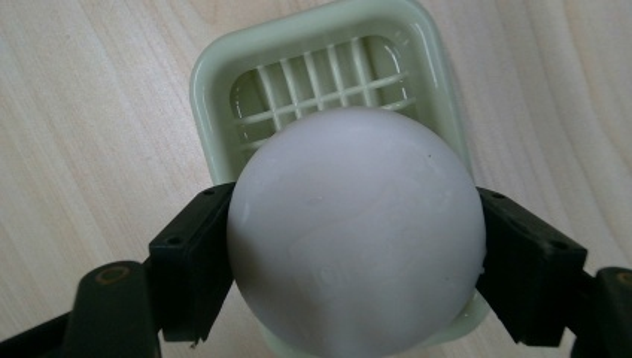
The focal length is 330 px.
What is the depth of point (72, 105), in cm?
14.2
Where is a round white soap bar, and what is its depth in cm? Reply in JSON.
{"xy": [356, 224], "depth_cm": 7.0}
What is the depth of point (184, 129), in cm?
14.2
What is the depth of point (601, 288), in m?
0.06
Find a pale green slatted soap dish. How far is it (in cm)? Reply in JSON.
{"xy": [349, 54], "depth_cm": 12.4}
